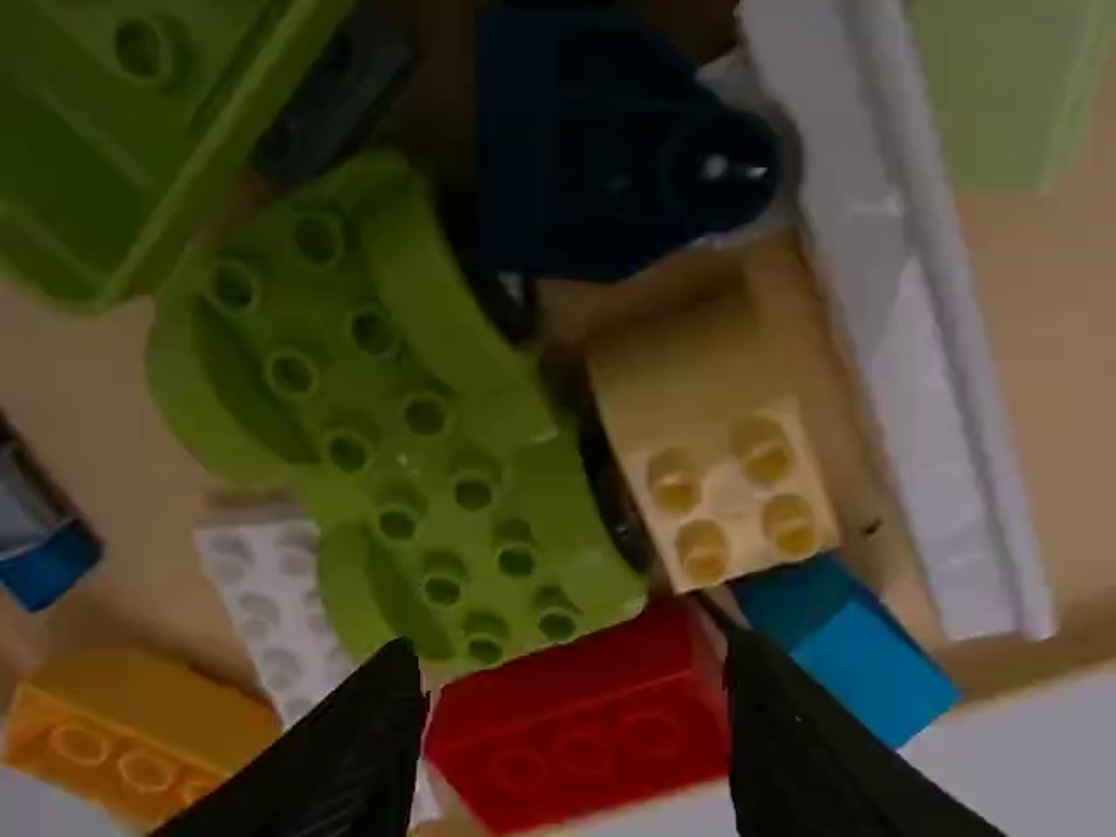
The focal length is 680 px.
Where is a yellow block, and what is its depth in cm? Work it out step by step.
Pixel: (694, 393)
Edge pixels: (664, 320), (767, 566)
Size in pixels = √((767 − 664)² + (566 − 320)²) = 267 px
Real size ≈ 4.9 cm
Distance from the camera = focal length × real size / size in pixels = 680 × 4.9 / 267 = 12.5 cm
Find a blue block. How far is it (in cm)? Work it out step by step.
Pixel: (44, 571)
Edge pixels: (41, 545), (65, 591)
Size in pixels = √((65 − 41)² + (591 − 545)²) = 52 px
Real size ≈ 1.2 cm
Distance from the camera = focal length × real size / size in pixels = 680 × 1.2 / 52 = 15.7 cm
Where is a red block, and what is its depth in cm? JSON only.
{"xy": [602, 722], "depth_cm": 14.2}
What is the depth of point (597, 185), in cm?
8.7
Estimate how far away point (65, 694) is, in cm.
15.1
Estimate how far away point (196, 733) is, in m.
0.16
